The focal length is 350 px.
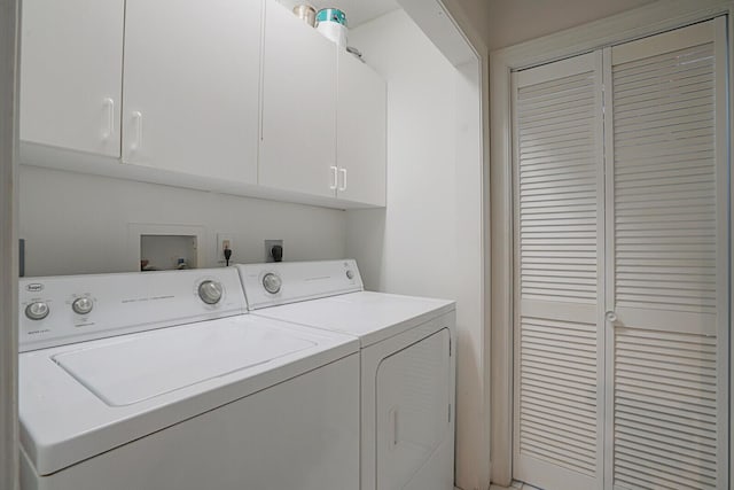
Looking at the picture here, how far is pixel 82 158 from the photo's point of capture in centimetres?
105

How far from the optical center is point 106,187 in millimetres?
1304

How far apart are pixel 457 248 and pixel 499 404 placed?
2.82 feet

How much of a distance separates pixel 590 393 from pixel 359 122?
1.81 m

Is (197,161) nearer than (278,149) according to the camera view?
Yes

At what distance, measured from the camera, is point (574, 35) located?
1.64m

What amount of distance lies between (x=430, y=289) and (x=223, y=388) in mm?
1463

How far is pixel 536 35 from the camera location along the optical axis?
1.75 m

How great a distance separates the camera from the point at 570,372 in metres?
1.72

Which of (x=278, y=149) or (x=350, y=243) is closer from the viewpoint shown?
(x=278, y=149)

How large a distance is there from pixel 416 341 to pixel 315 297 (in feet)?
2.00

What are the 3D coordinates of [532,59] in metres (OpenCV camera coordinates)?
(0.84, -0.94, 1.76)

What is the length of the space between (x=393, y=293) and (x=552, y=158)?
1127mm

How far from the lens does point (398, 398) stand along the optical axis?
1.22m

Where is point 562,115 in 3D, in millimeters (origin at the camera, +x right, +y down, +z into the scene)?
(970, -643, 1728)

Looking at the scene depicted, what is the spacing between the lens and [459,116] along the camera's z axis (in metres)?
1.83

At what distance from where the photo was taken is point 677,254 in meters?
1.49

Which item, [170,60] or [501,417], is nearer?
[170,60]

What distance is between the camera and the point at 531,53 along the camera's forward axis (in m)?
1.75

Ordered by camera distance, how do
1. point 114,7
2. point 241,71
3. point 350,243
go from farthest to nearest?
1. point 350,243
2. point 241,71
3. point 114,7

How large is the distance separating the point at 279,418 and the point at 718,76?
2.03 metres

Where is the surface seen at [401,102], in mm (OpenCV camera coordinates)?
(213, -867, 2123)

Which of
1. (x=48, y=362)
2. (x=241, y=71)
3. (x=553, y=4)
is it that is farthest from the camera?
(x=553, y=4)
